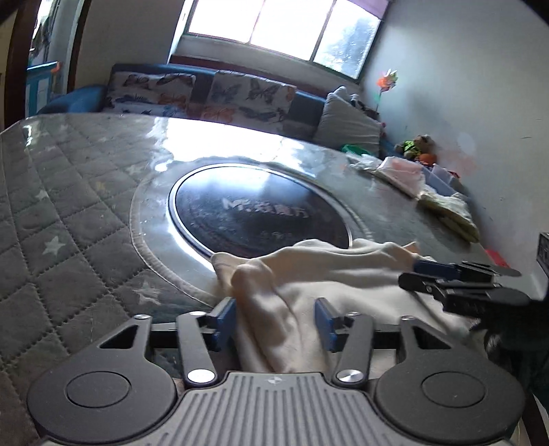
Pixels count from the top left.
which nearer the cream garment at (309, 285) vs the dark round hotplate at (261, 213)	cream garment
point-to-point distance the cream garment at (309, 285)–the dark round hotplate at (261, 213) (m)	0.139
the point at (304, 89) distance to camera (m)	2.095
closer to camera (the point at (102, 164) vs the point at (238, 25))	point at (102, 164)
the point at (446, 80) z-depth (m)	1.475
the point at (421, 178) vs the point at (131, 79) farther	point at (131, 79)
